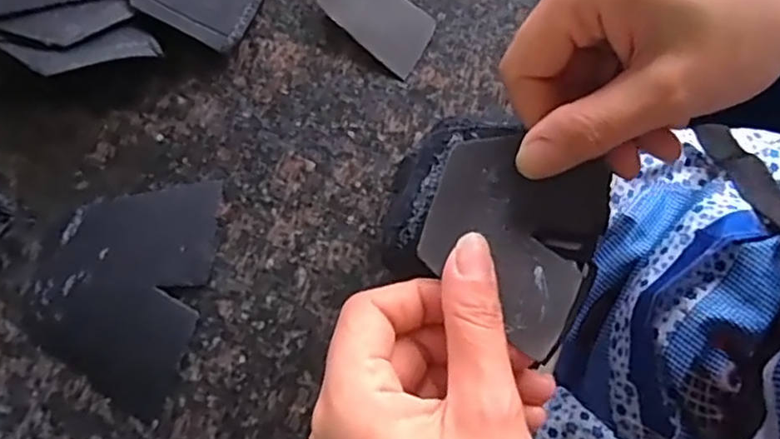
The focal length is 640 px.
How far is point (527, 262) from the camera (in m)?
0.24
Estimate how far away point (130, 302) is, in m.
0.29
